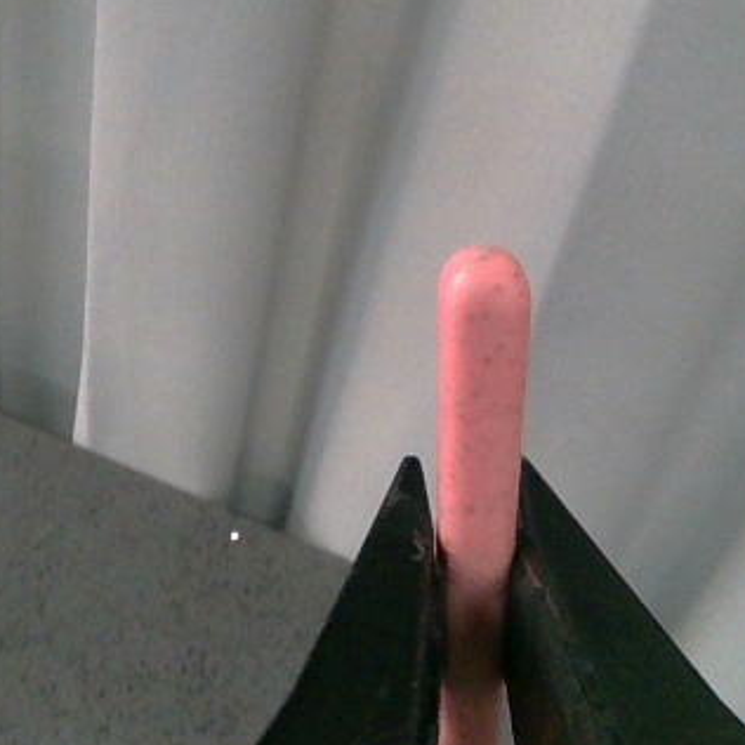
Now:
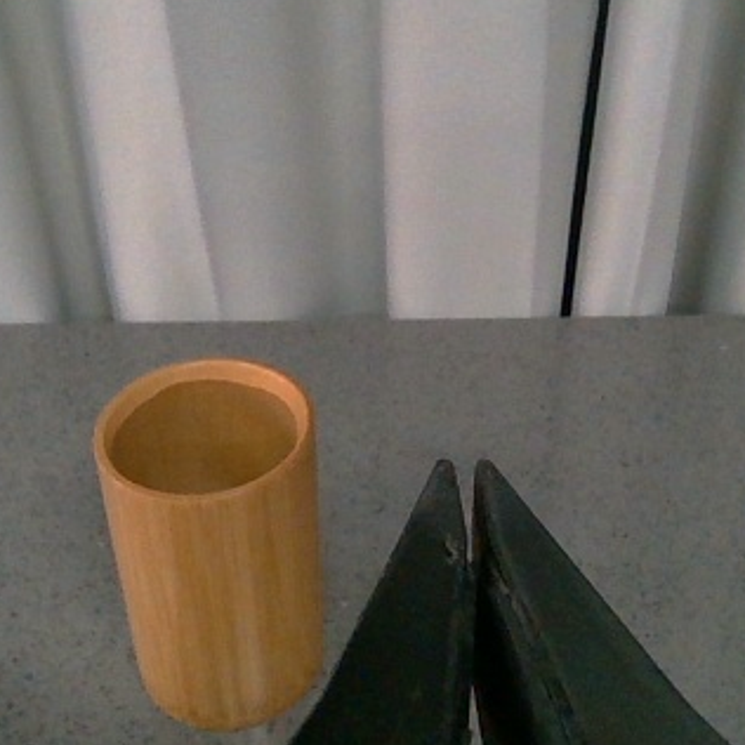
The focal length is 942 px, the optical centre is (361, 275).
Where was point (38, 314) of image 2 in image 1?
[202, 483]
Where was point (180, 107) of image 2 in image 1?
hidden
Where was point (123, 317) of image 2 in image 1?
[307, 529]
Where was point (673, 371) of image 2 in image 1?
out of view
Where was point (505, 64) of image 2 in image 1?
out of view
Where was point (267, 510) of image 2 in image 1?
out of view
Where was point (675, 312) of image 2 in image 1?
out of view
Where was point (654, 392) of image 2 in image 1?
out of view
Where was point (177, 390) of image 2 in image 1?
out of view
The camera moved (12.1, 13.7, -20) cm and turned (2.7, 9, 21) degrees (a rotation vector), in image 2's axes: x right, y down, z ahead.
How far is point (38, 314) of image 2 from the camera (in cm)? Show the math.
In image 1: (202, 483)
Lens distortion: small
Corrected for the turn = (202, 483) rotated by (-2.7, -9, -21) degrees = (144, 610)
Disparity in y = 610 − 314 = 296 px
Pixels from centre = 610 − 275 = 335 px
Depth = (focal length × move down − pixels from centre × move ahead) ÷ disparity = (942 × 13.7 − 335 × (-20)) ÷ 296 = (12905.4 − (-6700)) ÷ 296 = 19605.4 ÷ 296 = 66.2 cm
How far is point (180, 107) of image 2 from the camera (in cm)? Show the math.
In image 1: hidden, so can't triangulate
Depth ≈ 55.3 cm
